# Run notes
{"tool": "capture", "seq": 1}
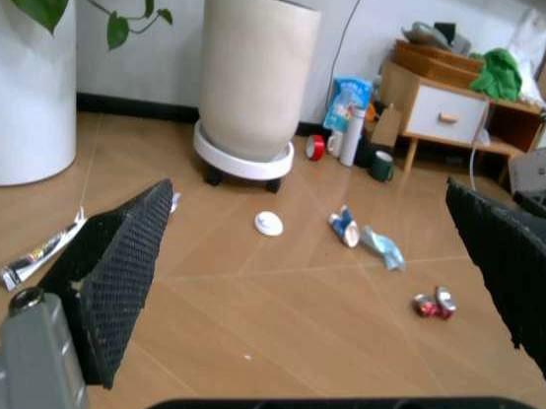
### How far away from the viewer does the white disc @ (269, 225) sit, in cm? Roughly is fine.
104

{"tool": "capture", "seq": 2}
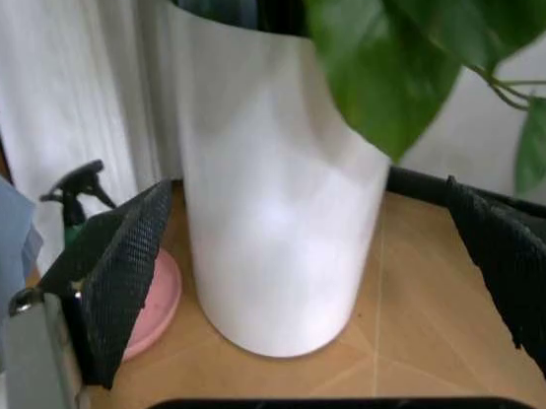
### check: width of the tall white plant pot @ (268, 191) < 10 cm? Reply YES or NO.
NO

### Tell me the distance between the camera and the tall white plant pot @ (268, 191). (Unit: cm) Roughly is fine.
41

